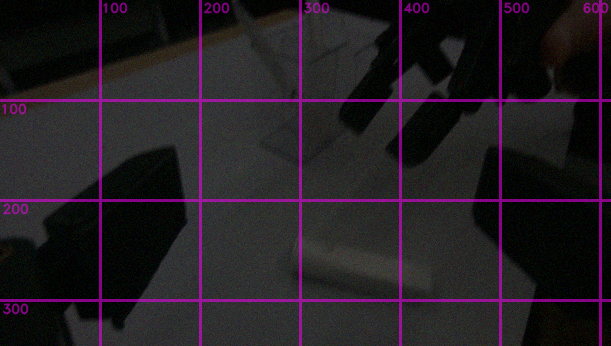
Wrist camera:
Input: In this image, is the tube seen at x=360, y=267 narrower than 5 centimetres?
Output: yes
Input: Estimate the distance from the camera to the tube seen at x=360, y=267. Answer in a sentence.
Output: Relative to the camera, the tube seen at x=360, y=267 sits at a depth of 20 centimetres.
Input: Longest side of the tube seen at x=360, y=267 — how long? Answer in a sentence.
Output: Based on the photo, the length of the tube seen at x=360, y=267 is estimated at 9 centimetres.
